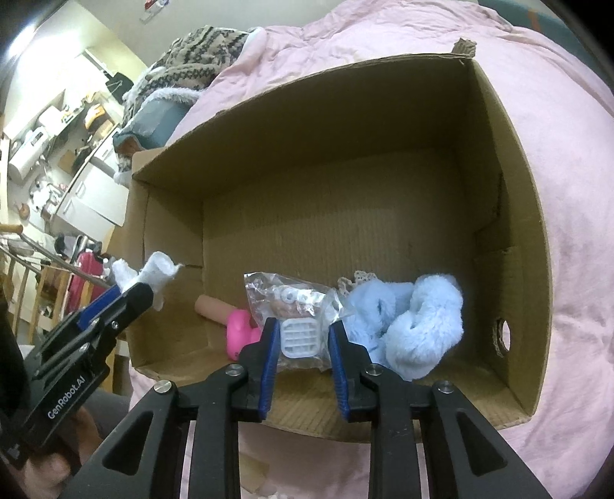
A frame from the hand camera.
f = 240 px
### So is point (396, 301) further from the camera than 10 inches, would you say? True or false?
False.

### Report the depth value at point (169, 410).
2.1 inches from the camera.

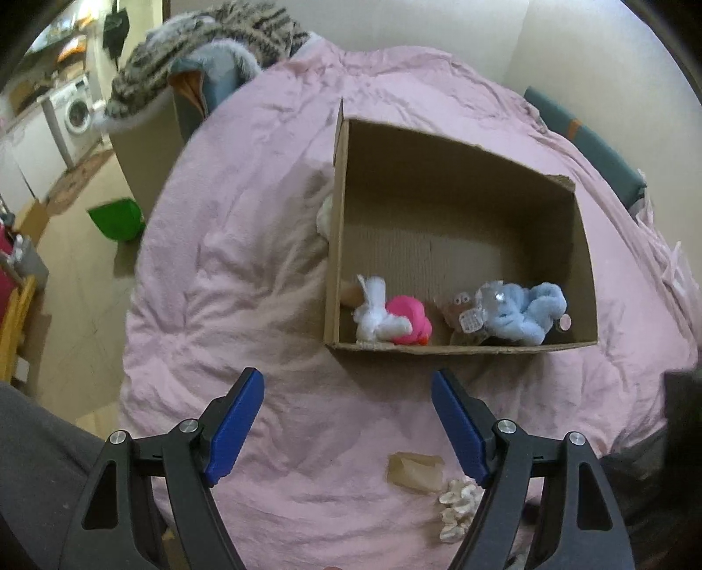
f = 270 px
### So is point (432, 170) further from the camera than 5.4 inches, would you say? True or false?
True.

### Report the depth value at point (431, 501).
7.0 inches from the camera.

